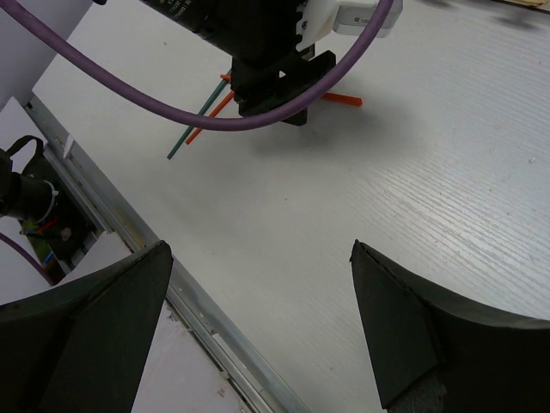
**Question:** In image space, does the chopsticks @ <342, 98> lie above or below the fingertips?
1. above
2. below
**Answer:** 1.

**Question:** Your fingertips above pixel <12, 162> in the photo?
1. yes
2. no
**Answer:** 2.

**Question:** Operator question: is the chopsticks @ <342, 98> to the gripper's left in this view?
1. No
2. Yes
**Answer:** 1.

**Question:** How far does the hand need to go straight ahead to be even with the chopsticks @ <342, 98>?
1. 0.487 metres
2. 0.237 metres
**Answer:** 2.

